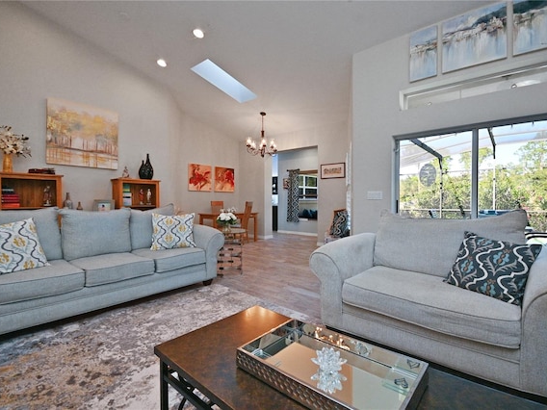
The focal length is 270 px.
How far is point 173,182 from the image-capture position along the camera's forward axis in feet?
19.9

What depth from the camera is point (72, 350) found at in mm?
1919

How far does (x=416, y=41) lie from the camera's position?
10.9 feet

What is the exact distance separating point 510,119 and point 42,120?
6233mm

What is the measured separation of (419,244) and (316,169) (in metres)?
6.53

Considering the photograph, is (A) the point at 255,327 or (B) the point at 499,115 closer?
(A) the point at 255,327

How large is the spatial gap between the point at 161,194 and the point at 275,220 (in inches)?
182

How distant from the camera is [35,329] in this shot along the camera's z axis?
2244 mm

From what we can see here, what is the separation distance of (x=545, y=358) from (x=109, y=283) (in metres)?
3.10

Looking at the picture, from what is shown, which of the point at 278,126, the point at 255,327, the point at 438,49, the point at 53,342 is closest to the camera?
the point at 255,327

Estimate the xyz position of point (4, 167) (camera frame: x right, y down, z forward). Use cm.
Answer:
(-363, -50, 366)

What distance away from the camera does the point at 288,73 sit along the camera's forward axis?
447 centimetres

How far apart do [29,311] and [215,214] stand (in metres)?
4.68

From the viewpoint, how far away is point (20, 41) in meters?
3.91

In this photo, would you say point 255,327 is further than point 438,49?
No

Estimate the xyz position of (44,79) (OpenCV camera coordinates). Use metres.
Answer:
(-3.50, -1.92, 4.14)

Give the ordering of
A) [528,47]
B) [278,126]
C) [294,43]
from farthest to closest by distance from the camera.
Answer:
[278,126]
[294,43]
[528,47]

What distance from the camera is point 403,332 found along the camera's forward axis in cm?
166

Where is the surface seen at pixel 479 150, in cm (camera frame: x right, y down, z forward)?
(246, -65, 313)

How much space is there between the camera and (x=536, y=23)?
8.56 ft

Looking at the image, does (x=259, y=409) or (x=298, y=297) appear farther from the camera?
(x=298, y=297)

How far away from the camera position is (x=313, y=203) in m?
8.78

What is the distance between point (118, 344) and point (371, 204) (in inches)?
128
